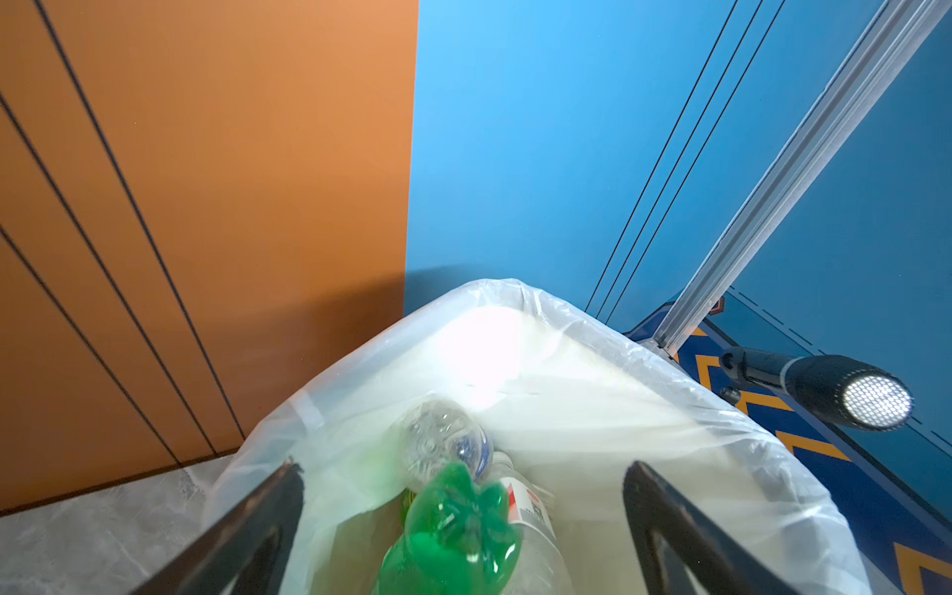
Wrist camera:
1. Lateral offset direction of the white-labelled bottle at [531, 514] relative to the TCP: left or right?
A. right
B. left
A.
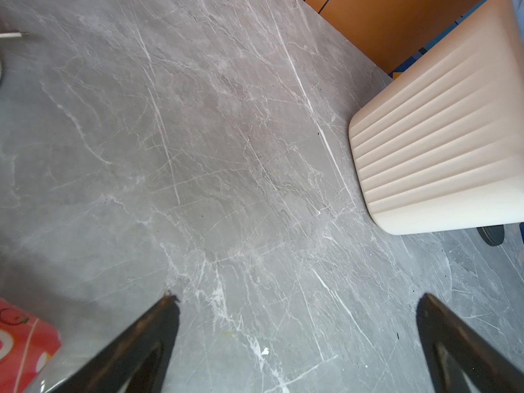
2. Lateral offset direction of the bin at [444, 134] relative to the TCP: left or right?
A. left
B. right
B.
